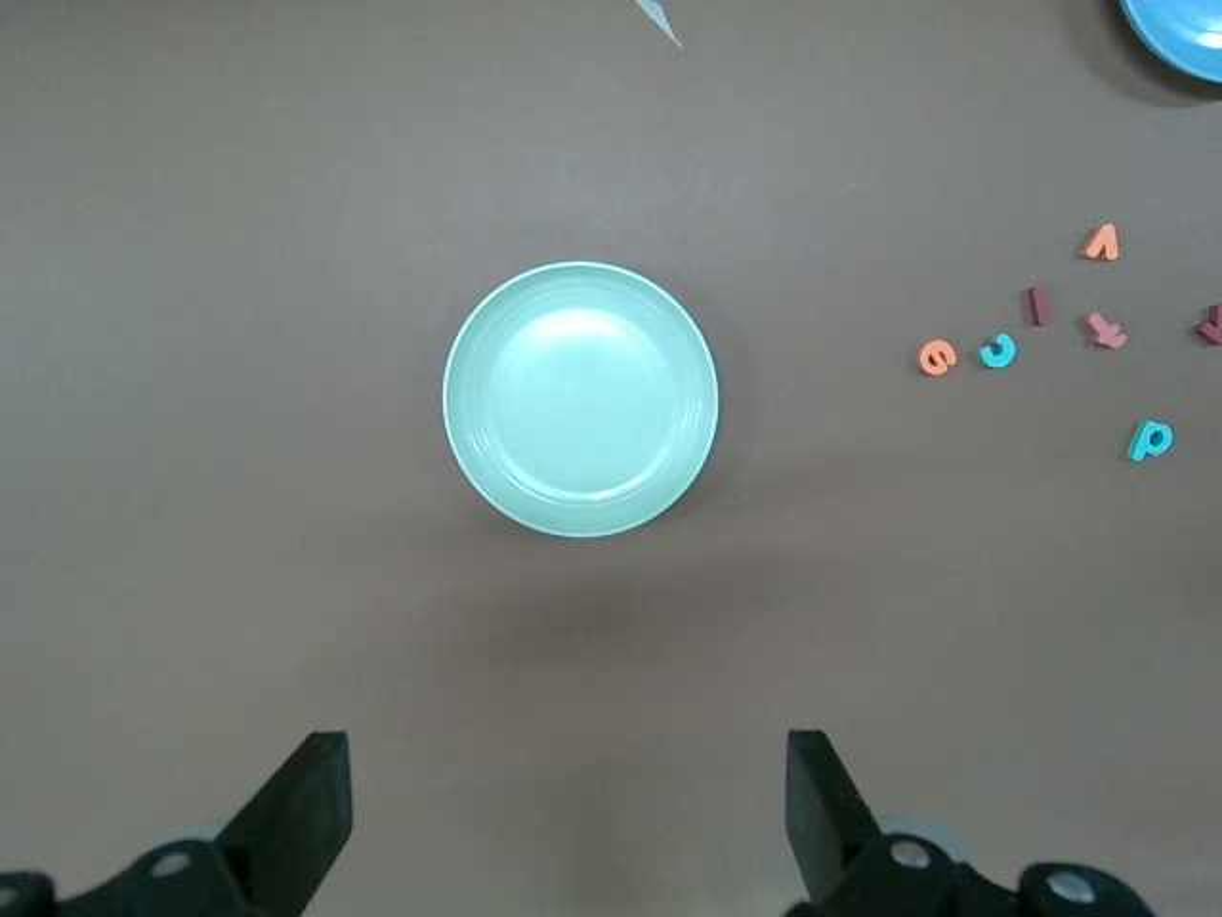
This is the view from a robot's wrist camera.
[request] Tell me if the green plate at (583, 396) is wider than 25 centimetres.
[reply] No
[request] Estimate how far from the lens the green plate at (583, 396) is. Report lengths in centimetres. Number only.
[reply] 54.7
